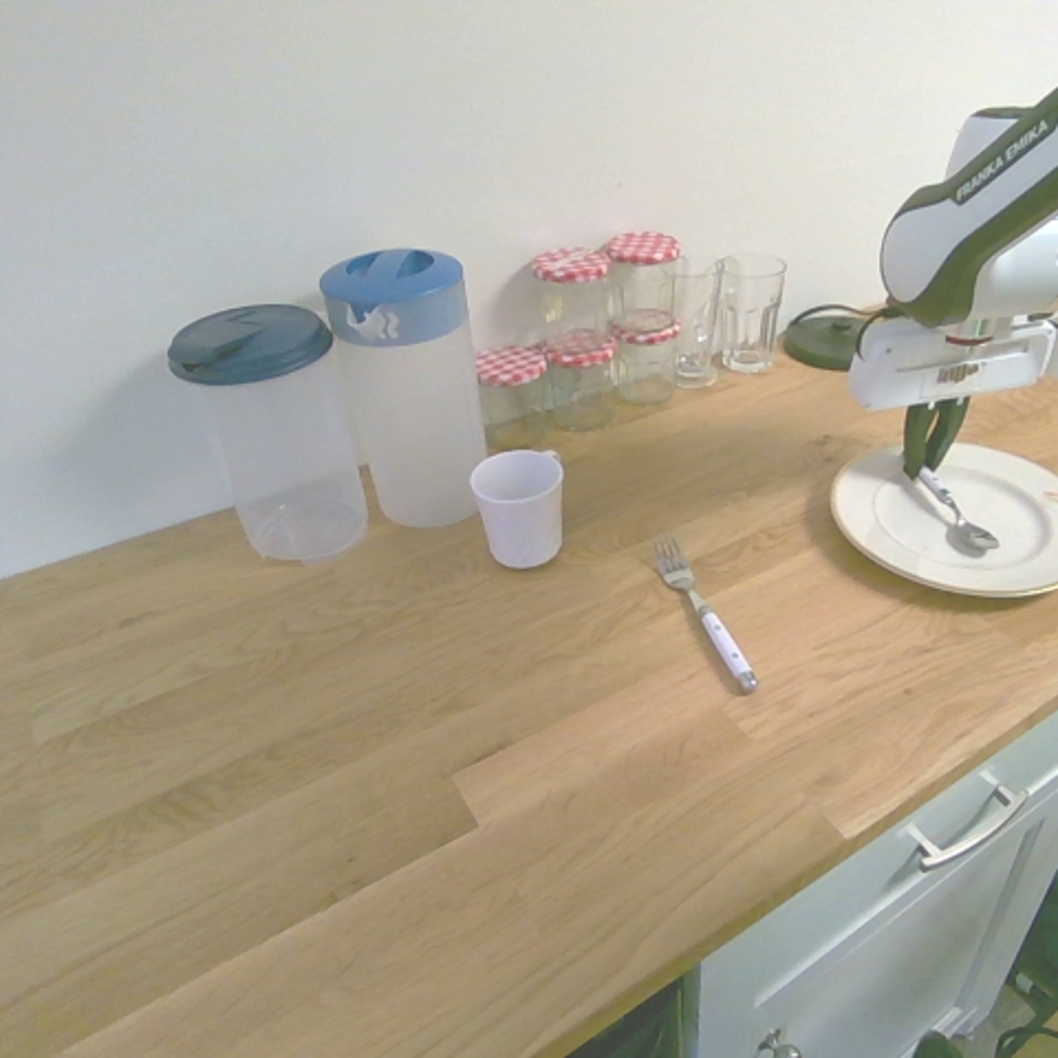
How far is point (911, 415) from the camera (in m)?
0.843
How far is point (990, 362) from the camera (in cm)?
80.0
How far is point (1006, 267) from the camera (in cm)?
59.8
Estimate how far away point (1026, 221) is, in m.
0.524
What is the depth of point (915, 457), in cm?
86.3
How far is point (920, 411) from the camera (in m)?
0.822
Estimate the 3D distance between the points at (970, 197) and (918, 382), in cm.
25.1
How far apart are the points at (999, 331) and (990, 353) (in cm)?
4.9
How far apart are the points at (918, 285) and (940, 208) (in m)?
0.053
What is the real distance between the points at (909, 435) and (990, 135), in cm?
29.3
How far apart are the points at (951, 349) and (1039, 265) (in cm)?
16.6
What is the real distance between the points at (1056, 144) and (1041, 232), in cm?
11.8
